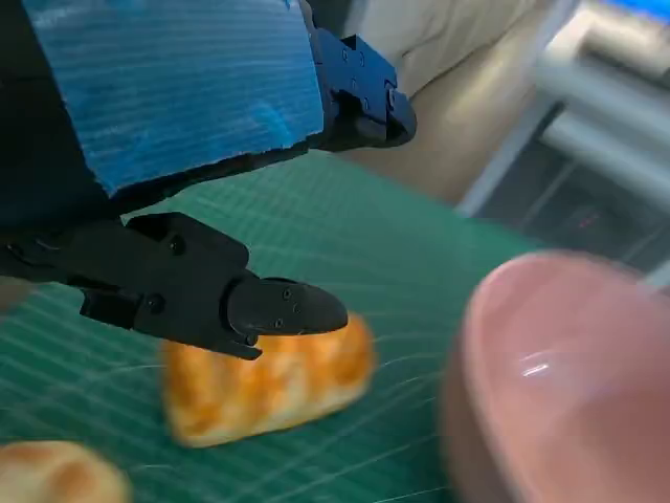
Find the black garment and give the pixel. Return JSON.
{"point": null}
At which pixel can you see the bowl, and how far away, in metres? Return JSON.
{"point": [565, 389], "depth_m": 0.282}
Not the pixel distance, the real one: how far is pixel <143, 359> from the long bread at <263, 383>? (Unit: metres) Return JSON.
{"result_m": 0.079}
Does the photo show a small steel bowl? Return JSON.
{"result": false}
